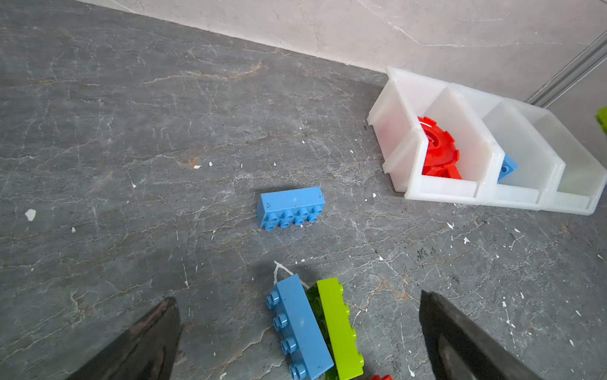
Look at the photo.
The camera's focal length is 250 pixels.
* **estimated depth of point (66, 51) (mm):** 295
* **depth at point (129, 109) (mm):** 279
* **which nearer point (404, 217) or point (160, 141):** point (160, 141)
